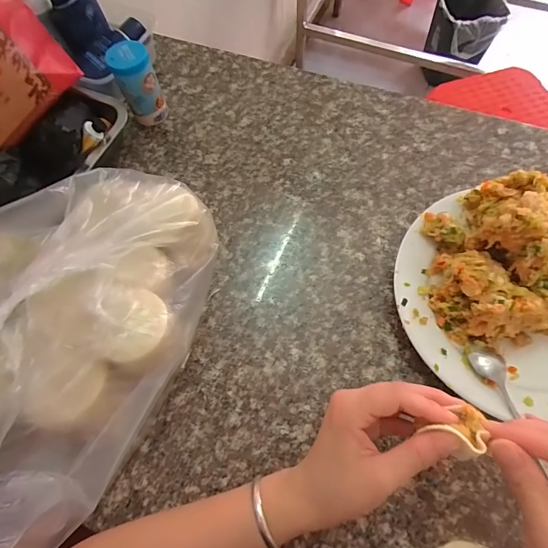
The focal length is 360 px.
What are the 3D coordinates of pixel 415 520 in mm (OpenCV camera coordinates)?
(120, 210, 305)

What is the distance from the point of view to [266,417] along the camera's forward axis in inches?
13.55

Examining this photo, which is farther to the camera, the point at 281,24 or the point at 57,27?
the point at 281,24

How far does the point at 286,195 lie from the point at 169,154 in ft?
0.549

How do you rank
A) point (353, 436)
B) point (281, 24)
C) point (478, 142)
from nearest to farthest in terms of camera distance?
1. point (353, 436)
2. point (478, 142)
3. point (281, 24)

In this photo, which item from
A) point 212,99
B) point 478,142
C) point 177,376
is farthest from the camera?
point 212,99

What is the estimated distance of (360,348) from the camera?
365 mm

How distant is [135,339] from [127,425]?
0.069 meters

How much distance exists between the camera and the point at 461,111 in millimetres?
482

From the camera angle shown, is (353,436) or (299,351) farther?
(299,351)

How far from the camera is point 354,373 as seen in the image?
35.7 centimetres

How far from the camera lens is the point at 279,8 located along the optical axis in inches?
50.16

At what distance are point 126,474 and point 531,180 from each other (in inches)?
18.64

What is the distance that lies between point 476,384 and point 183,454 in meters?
0.275

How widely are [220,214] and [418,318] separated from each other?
0.251m

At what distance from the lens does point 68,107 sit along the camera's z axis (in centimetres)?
42.7

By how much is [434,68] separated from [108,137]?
128.6cm

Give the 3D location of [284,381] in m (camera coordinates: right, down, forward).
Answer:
(0.011, 0.107, 0.357)

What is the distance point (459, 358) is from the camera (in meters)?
0.337

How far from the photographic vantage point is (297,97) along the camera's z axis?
19.84 inches

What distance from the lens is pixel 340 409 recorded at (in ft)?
0.827

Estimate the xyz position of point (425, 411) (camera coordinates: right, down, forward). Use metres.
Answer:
(0.102, 0.093, 0.244)

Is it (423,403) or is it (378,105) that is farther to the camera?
(378,105)
